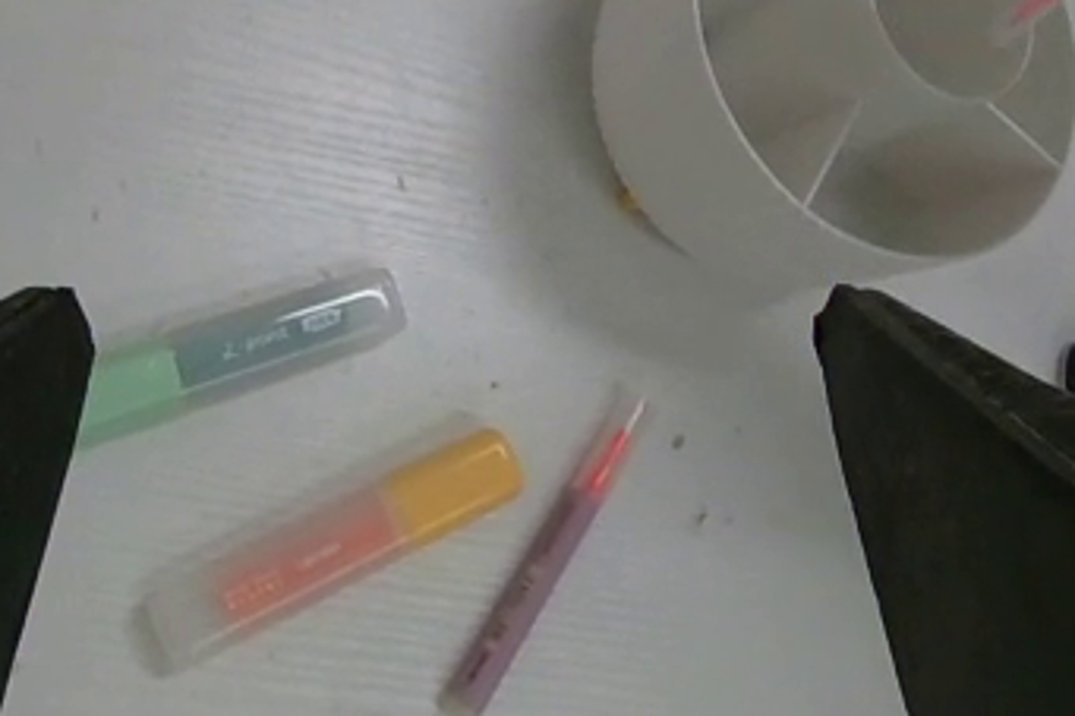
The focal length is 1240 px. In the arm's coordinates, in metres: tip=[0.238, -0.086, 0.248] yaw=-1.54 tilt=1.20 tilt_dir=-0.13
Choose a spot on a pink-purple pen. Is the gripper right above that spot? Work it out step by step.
Pink-purple pen: pixel (509, 619)
Spot straight below the gripper: (183, 443)
Gap right in the image ≈ 0.102 m
Gap up in the image ≈ -0.052 m
Image right, in the arm's axes = (cos(yaw), sin(yaw)) = (cos(-1.54), sin(-1.54)) = (0.031, -1.000)
Image up, in the arm's axes = (-sin(yaw), cos(yaw)) = (1.000, 0.031)
Move = gap right × image right + gap up × image up = 0.102 × (0.031, -1.000) + (-0.052) × (1.000, 0.031) = (-0.049, -0.104) m
Goal = tip + move = (0.238, -0.086) + (-0.049, -0.104) = (0.189, -0.190) m
Distance to move = √((-0.049)² + (-0.104)²) = 0.115 m
Lined up (within 0.02 m)? 0.115 ≥ 0.02, so no
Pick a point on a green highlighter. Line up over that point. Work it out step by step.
Green highlighter: pixel (228, 351)
Spot straight below the gripper: (183, 443)
Gap right in the image ≈ 0.010 m
Gap up in the image ≈ 0.026 m
Image right, in the arm's axes = (cos(yaw), sin(yaw)) = (cos(-1.54), sin(-1.54)) = (0.031, -1.000)
Image up, in the arm's axes = (-sin(yaw), cos(yaw)) = (1.000, 0.031)
Move = gap right × image right + gap up × image up = 0.010 × (0.031, -1.000) + 0.026 × (1.000, 0.031) = (0.026, -0.009) m
Goal = tip + move = (0.238, -0.086) + (0.026, -0.009) = (0.264, -0.095) m
Distance to move = √(0.026² + (-0.009)²) = 0.028 m
Lined up already (within 0.02 m)? 0.028 ≥ 0.02, so no
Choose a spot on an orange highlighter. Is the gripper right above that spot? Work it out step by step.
Orange highlighter: pixel (256, 578)
Spot straight below the gripper: (183, 443)
Gap right in the image ≈ 0.022 m
Gap up in the image ≈ -0.039 m
Image right, in the arm's axes = (cos(yaw), sin(yaw)) = (cos(-1.54), sin(-1.54)) = (0.031, -1.000)
Image up, in the arm's axes = (-sin(yaw), cos(yaw)) = (1.000, 0.031)
Move = gap right × image right + gap up × image up = 0.022 × (0.031, -1.000) + (-0.039) × (1.000, 0.031) = (-0.038, -0.023) m
Goal = tip + move = (0.238, -0.086) + (-0.038, -0.023) = (0.200, -0.109) m
Distance to move = √((-0.038)² + (-0.023)²) = 0.044 m
Lined up (within 0.02 m)? 0.044 ≥ 0.02, so no
